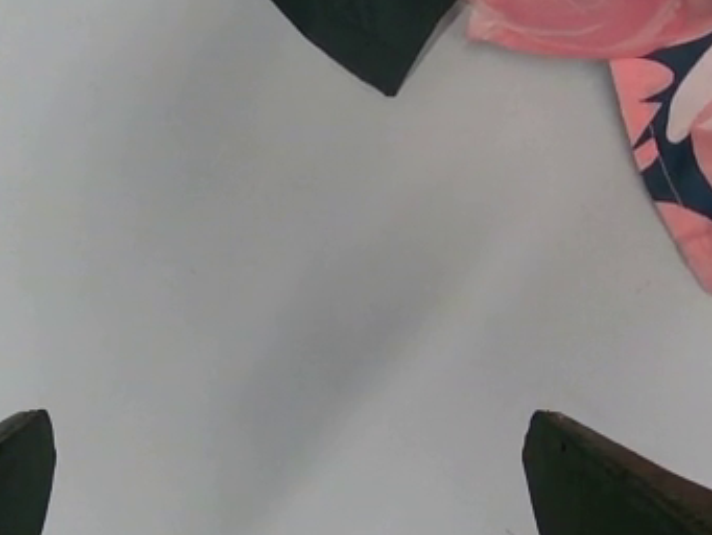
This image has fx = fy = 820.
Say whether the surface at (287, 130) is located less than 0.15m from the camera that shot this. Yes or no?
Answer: no
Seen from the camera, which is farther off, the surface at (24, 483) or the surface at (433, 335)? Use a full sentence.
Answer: Of the surface at (24, 483) and the surface at (433, 335), the one farther from the camera is the surface at (433, 335).
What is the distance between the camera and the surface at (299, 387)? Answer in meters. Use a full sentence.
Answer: From the viewpoint of this photo, the surface at (299, 387) is 0.367m away.
